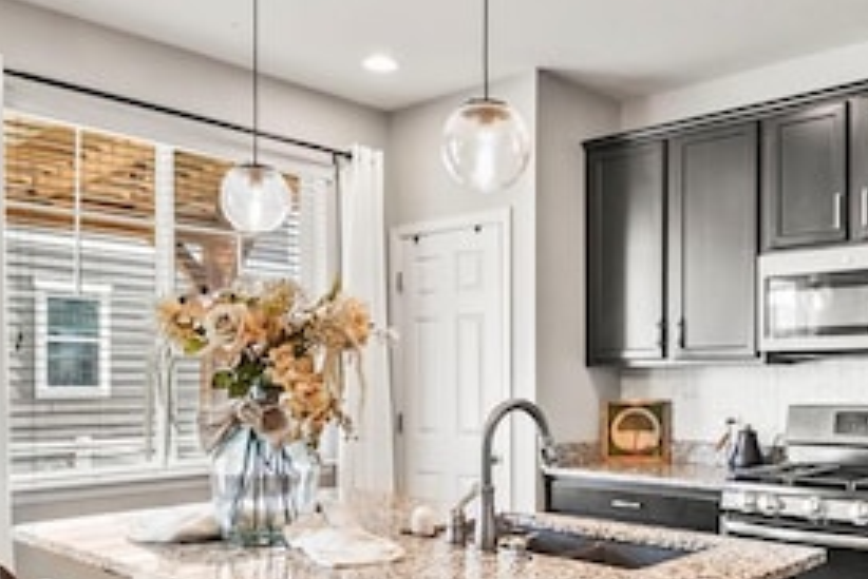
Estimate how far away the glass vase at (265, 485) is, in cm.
236.9
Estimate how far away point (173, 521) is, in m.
2.414
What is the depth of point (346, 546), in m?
2.168
